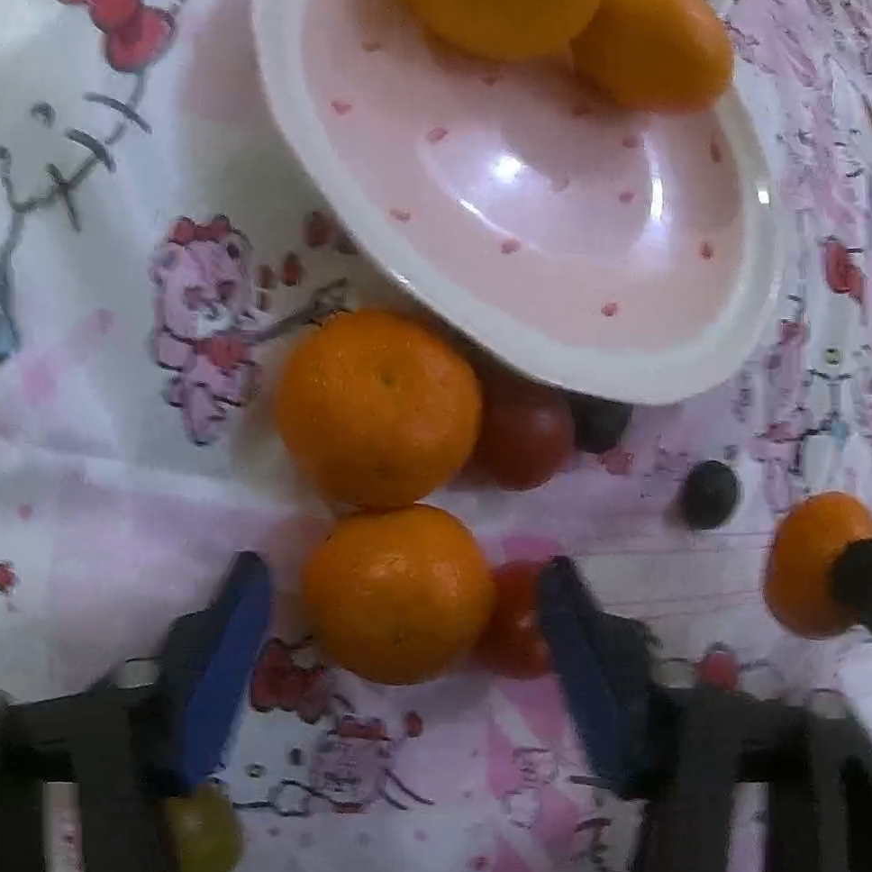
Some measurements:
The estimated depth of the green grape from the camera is 9.3 cm.
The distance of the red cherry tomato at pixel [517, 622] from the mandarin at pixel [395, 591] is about 3.6 cm.
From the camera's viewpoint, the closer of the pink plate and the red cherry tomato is the red cherry tomato.
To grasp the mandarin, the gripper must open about 4.2 cm.
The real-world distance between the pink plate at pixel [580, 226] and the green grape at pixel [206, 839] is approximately 20.0 cm.
